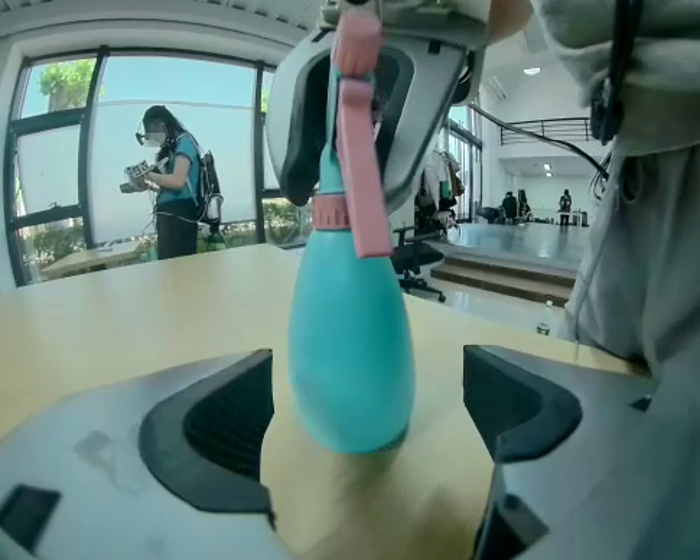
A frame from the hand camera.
Depth estimate for pixel (x=456, y=188), please.
A) 3.49 m B) 5.21 m
A) 3.49 m
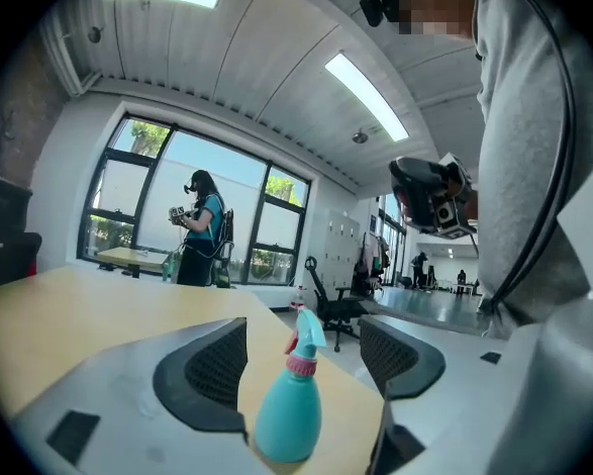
Depth estimate for pixel (x=220, y=212), please.
A) 0.42 m B) 1.35 m C) 0.75 m
B) 1.35 m
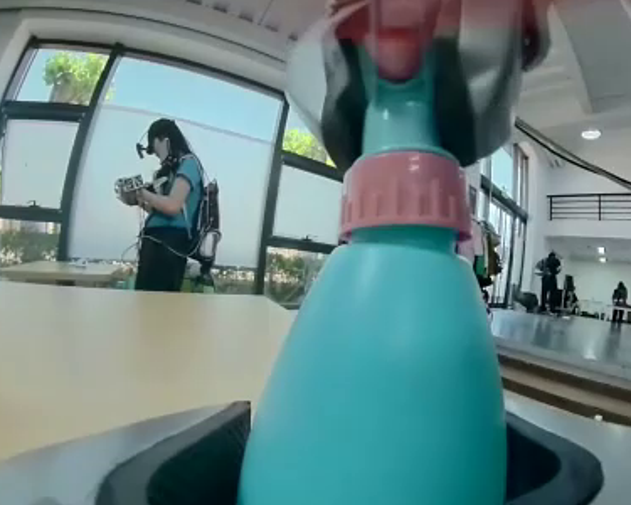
Depth estimate for pixel (x=148, y=340), please.
A) 0.53 m B) 0.36 m
B) 0.36 m
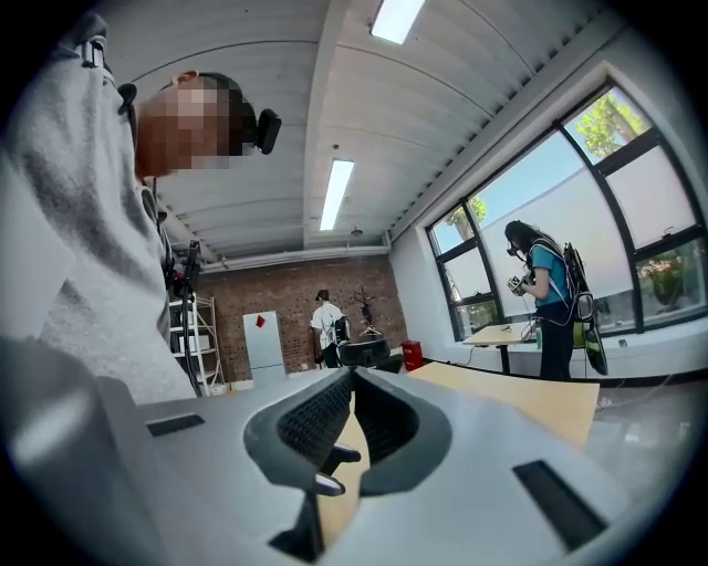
Depth estimate for the person @ (x=329, y=327), please.
A) 3.31 m B) 2.34 m
B) 2.34 m
